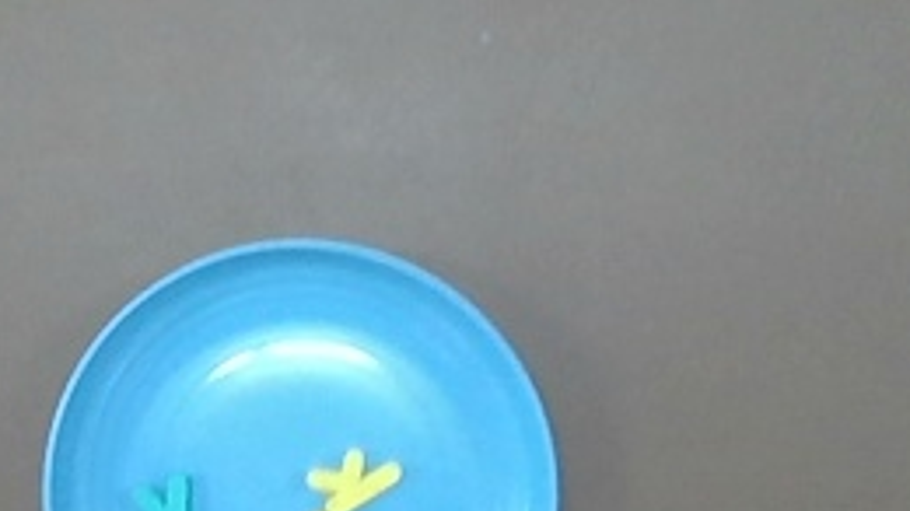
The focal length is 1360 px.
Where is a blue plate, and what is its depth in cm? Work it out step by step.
Pixel: (302, 449)
Edge pixels: (43, 495), (554, 495)
Size in pixels = 554 - 43 = 511 px
True size ≈ 19.7 cm
Depth = focal length * true size / size in pixels = 1360 * 19.7 / 511 = 52.4 cm
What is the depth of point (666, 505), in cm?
54.2
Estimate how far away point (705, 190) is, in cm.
53.3
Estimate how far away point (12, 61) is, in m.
0.54
